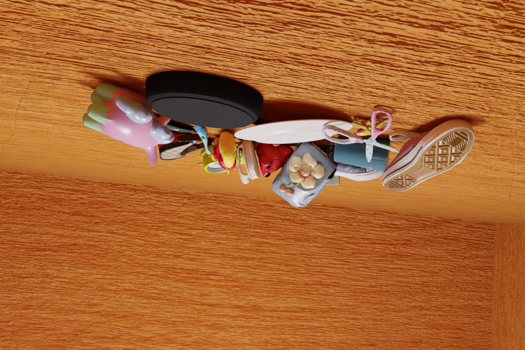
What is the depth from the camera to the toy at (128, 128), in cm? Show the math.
Opposite edges: (91, 93), (172, 141)
Physical size parallel to the image plane ≈ 17.9 cm
Size in the image = √((172 - 91)² + (141 - 93)²) = 94 px
Focal length ≈ 450 px
Distance from the camera = focal length · physical size / size in the image = 450 · 17.9 / 94 = 85.7 cm
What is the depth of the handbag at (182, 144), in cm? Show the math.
Opposite edges: (159, 157), (207, 135)
Physical size parallel to the image plane ≈ 13.7 cm
Size in the image = √((207 - 159)² + (157 - 135)²) = 53 px
Distance from the camera = focal length · physical size / size in the image = 450 · 13.7 / 53 = 116.3 cm
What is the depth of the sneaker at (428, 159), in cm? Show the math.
Opposite edges: (382, 177), (473, 133)
Physical size parallel to the image plane ≈ 20.4 cm
Size in the image = √((473 - 382)² + (177 - 133)²) = 101 px
Distance from the camera = focal length · physical size / size in the image = 450 · 20.4 / 101 = 90.9 cm
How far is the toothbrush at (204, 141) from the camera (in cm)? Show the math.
Opposite edges: (196, 125), (210, 154)
Physical size parallel to the image plane ≈ 8.1 cm
Size in the image = √((210 - 196)² + (154 - 125)²) = 32 px
Distance from the camera = focal length · physical size / size in the image = 450 · 8.1 / 32 = 113.9 cm
